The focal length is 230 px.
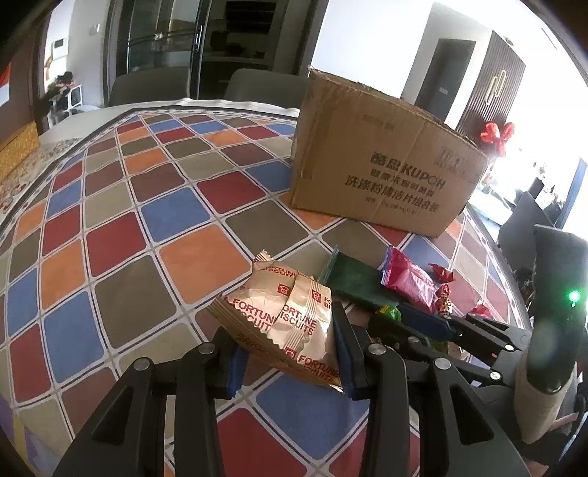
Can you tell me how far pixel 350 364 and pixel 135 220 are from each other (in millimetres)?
242

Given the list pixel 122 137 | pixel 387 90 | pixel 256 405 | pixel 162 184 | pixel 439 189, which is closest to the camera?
pixel 256 405

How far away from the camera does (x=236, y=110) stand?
1.638ft

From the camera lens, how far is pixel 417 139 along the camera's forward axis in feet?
0.58

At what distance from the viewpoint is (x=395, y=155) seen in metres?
0.20

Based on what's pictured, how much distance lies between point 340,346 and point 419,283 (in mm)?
154

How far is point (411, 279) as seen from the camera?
0.641 ft

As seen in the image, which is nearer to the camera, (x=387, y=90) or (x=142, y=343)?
(x=142, y=343)

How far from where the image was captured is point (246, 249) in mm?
210

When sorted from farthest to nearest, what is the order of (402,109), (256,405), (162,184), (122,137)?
(122,137)
(162,184)
(402,109)
(256,405)

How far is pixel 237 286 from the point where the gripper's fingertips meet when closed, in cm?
6.9

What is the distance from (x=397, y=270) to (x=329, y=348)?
0.14 meters

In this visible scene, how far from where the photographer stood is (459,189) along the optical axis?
214 mm

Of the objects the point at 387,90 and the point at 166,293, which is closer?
the point at 166,293

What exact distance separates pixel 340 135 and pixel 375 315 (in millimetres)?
158

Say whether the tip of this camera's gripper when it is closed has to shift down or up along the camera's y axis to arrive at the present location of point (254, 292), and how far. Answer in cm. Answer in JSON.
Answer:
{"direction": "up", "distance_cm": 1.8}

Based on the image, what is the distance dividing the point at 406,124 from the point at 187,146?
1.068 feet

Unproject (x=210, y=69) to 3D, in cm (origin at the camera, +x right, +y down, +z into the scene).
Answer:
(-114.5, -255.0, 227.5)

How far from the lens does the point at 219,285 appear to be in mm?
179

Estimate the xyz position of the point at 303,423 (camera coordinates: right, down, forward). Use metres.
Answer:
(0.009, 0.119, 0.121)

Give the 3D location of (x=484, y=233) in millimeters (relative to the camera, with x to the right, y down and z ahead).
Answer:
(428, -37, 365)

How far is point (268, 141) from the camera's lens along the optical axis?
382mm

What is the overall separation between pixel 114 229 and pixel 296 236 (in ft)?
0.66

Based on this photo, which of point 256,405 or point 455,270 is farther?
point 455,270

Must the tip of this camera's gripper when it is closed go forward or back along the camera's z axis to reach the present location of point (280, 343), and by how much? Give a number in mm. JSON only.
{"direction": "back", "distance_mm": 52}

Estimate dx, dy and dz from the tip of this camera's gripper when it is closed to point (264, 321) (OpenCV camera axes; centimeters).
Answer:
(-1.0, -0.8, -5.0)

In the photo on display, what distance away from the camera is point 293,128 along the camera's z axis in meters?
0.46
